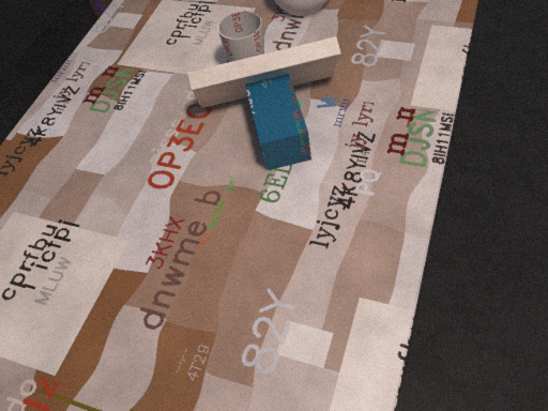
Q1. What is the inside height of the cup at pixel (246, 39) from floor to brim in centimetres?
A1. 5.6 centimeters

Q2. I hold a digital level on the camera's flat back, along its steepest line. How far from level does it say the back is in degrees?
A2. 35 degrees

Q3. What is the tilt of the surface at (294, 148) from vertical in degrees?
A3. 0 degrees

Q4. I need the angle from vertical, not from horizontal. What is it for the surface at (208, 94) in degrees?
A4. 31 degrees

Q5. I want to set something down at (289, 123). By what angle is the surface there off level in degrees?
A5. 0 degrees

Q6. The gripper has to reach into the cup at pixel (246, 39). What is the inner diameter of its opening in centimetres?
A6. 4.9 centimeters

